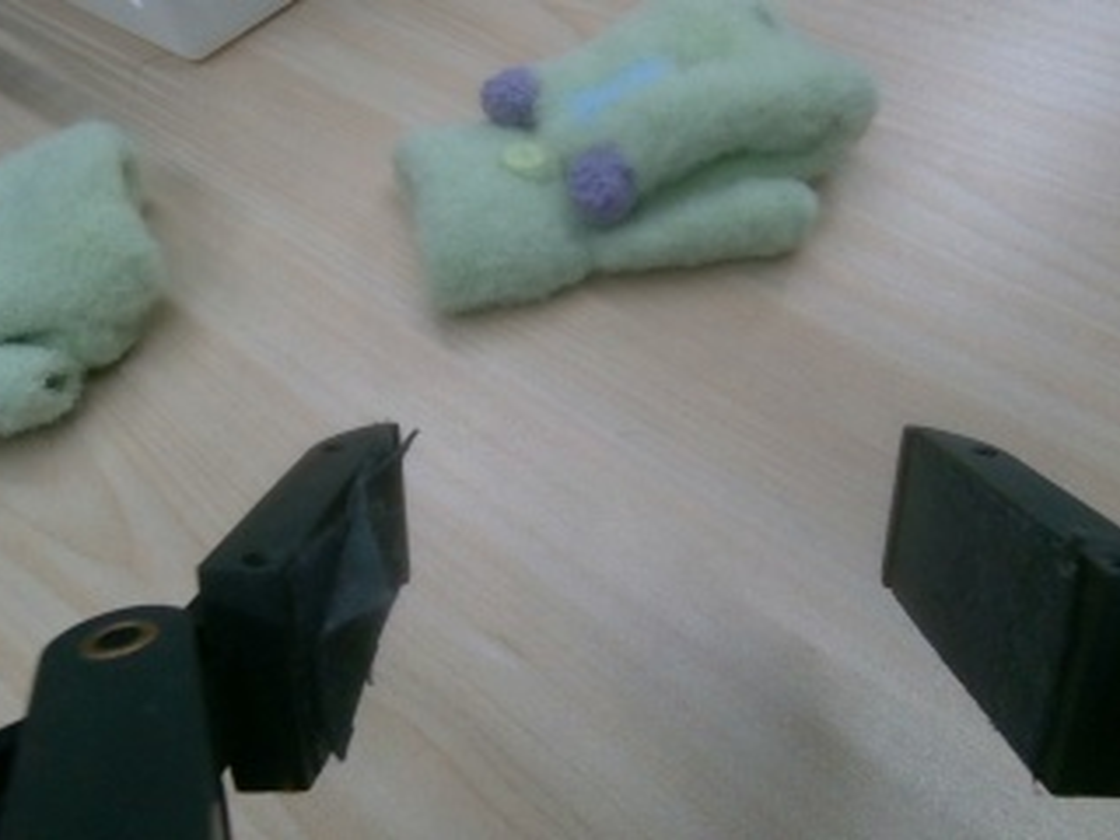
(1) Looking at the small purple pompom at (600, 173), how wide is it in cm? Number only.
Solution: 1.4
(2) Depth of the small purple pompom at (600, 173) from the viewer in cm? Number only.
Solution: 16.3
